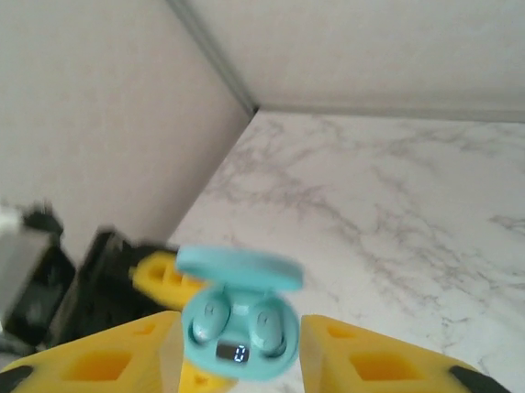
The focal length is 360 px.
How wide must the gripper open to fit around the earbud at <209, 322>? [cm] Digits only.
1.4
Measure the earbud at <209, 322> for me, longest side. [cm] Digits only.
2.3
What distance is the earbud at <209, 322> from the camera at? [cm] Digits only.
16.6
Guess how far the teal rounded plastic case is from the lens. [cm] Digits only.
15.6
